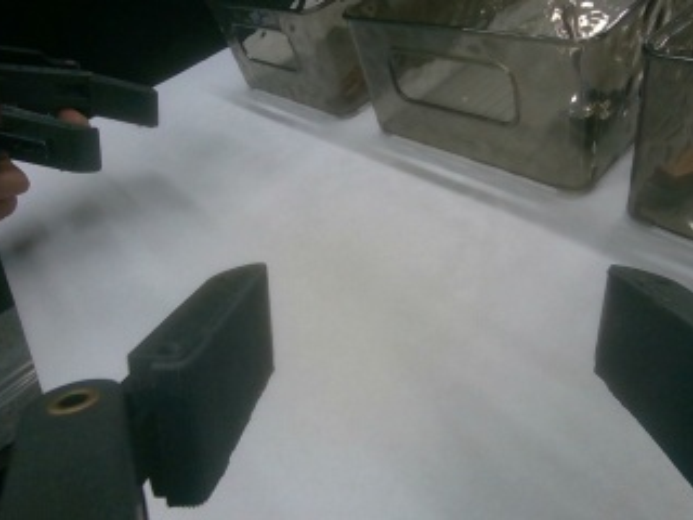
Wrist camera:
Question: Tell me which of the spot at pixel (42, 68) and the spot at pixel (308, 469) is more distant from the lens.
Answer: spot at pixel (42, 68)

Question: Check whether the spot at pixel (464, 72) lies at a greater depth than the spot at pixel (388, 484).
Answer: yep

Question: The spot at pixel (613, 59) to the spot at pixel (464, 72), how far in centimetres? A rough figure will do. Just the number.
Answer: 7

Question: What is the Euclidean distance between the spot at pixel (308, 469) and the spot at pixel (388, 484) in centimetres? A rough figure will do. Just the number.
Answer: 3

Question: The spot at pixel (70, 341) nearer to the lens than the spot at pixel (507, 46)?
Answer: nope

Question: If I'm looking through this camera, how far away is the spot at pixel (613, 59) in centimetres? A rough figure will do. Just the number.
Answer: 18

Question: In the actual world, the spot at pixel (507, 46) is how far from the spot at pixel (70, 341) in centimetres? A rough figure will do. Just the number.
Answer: 26

